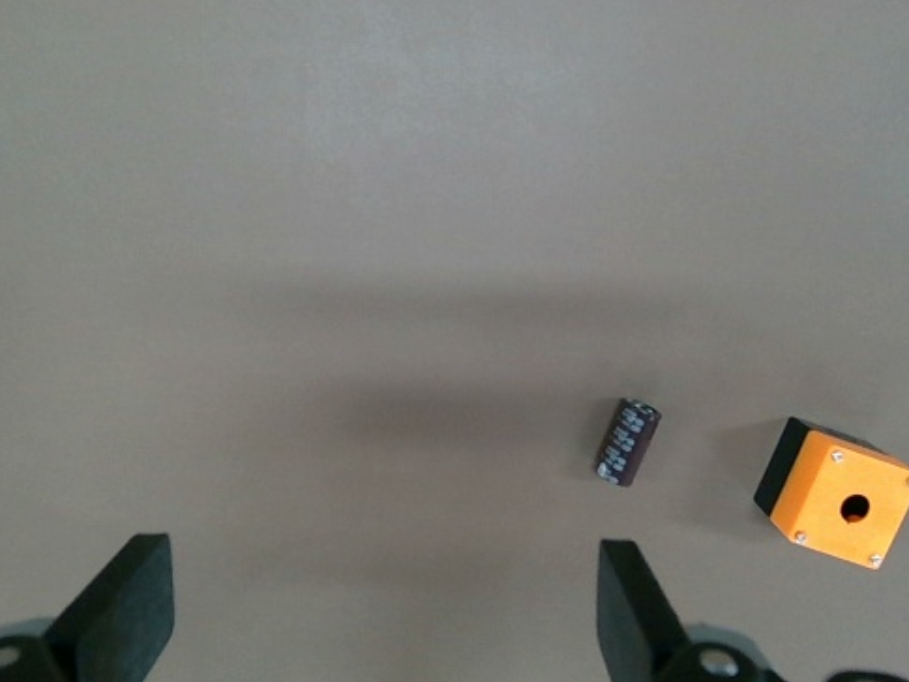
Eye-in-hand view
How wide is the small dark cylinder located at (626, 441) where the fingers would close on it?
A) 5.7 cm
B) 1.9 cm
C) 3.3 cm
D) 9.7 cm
C)
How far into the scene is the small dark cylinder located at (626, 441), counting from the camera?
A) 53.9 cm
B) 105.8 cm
A)
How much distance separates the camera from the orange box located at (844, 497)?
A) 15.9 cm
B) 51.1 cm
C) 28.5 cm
B)
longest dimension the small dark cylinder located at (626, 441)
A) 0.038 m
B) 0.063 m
B)
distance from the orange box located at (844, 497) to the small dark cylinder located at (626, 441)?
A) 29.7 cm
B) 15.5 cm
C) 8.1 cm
B)
